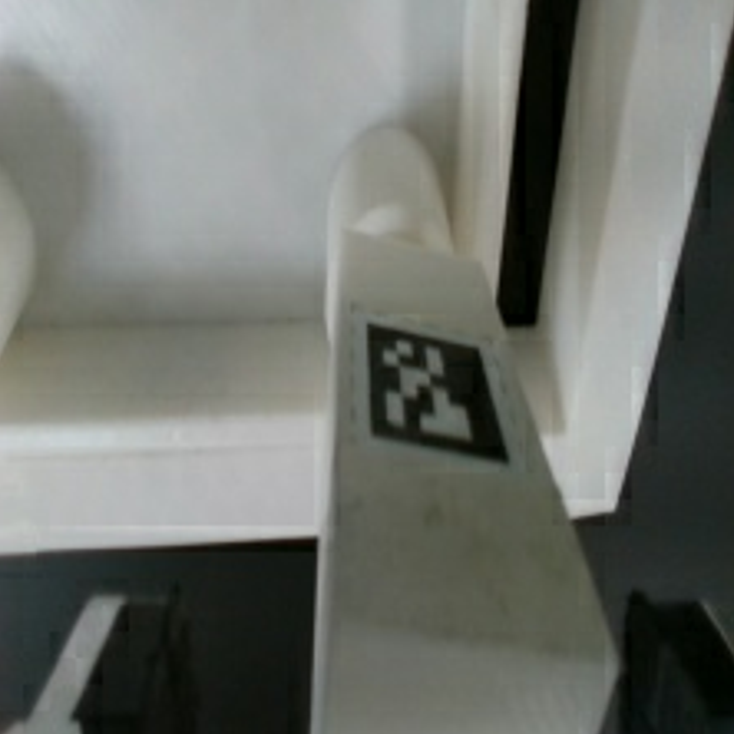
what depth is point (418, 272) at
10.6 centimeters

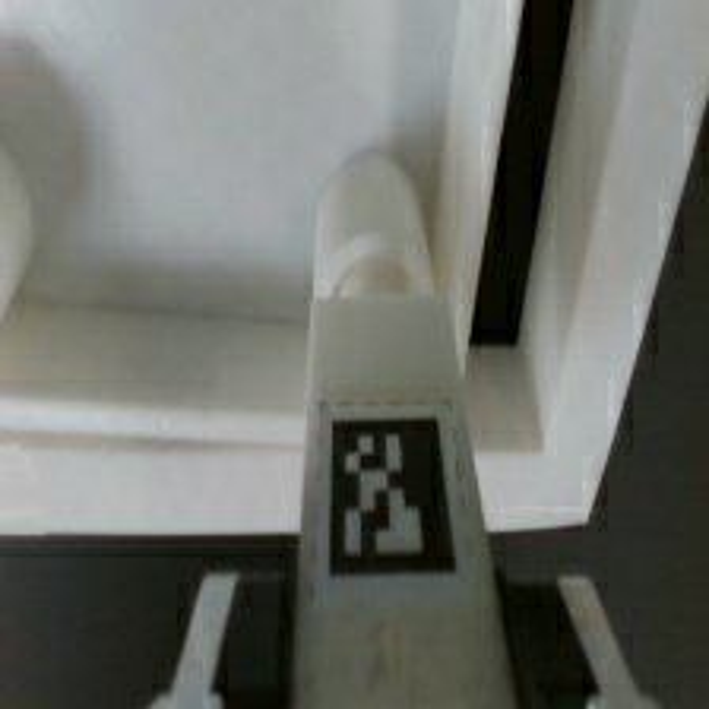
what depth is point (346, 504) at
7.7 centimeters

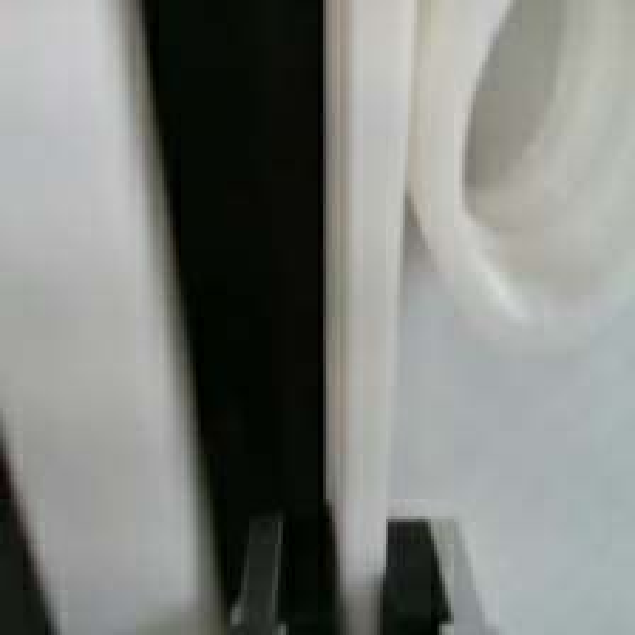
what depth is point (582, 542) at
16.3 centimeters

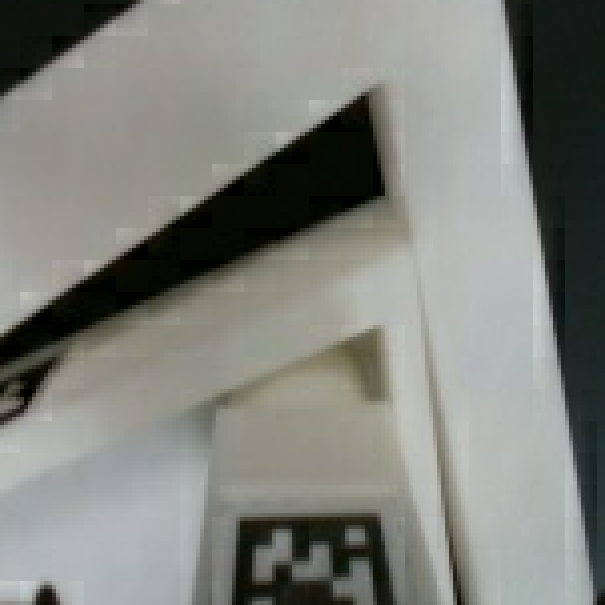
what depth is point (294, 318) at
11.1 centimeters

